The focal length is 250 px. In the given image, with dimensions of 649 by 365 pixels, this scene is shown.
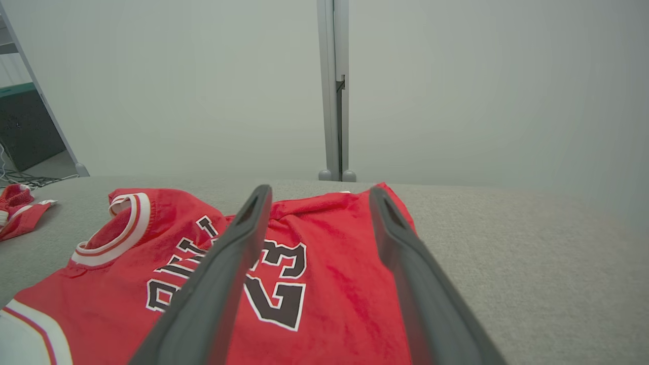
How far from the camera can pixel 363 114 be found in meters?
0.62

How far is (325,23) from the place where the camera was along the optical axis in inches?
21.60

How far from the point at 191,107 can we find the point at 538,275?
2.654ft

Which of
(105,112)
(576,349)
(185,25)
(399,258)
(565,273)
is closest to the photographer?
(399,258)

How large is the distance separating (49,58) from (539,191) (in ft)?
4.25

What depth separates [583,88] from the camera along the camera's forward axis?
0.50 metres

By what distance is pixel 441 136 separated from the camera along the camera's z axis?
60.9 cm

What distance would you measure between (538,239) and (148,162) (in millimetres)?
1019

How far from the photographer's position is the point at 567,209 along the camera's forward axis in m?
0.32

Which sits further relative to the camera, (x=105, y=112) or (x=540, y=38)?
(x=105, y=112)

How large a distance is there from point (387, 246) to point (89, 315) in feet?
0.90

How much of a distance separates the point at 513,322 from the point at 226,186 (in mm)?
406

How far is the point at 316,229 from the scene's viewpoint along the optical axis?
287 millimetres

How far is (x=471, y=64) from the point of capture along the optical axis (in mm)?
526

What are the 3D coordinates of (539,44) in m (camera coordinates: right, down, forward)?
(0.438, -0.272, 0.483)

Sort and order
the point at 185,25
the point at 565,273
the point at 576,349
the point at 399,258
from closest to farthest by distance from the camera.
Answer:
the point at 399,258 < the point at 576,349 < the point at 565,273 < the point at 185,25

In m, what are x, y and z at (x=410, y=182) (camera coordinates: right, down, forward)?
(0.241, 0.009, 0.681)

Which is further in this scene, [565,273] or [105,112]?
[105,112]

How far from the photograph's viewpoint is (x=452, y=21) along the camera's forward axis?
0.50 metres

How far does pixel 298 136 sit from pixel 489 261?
1.759 feet

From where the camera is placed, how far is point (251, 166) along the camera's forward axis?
0.76m

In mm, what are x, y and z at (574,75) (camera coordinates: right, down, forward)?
(523, -216, 492)

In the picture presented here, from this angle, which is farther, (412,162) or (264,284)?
(412,162)
